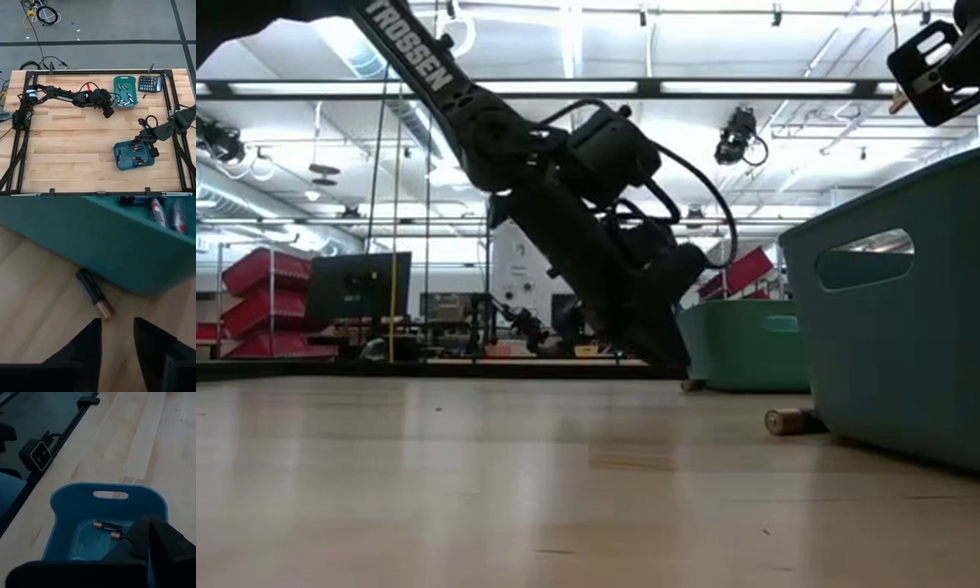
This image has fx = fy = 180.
**Distance from camera: which is greater, the bin seen at (108, 508) or the spot at (19, 401)? Answer in JSON.**
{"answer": "spot at (19, 401)"}

**What is the depth value of the spot at (54, 428) in meters? Answer in JSON.**
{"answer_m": 1.753}

**Which of these is closer to the viewer: the spot at (92, 536) or the spot at (142, 526)? Answer in JSON.**
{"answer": "spot at (142, 526)"}

